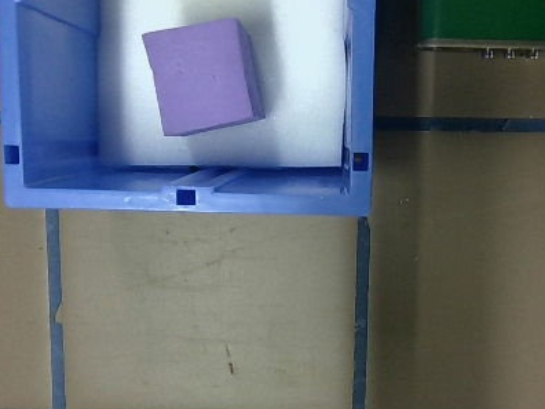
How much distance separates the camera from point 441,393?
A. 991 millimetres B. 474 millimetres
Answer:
B
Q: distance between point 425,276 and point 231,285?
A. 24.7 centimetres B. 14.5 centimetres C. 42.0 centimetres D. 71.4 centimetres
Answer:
B
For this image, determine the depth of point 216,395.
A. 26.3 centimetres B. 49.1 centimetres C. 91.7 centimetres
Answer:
B
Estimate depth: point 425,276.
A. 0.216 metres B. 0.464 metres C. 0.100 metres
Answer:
B
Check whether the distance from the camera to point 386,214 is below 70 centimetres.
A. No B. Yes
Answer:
B
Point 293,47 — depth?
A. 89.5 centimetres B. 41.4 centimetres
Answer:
B
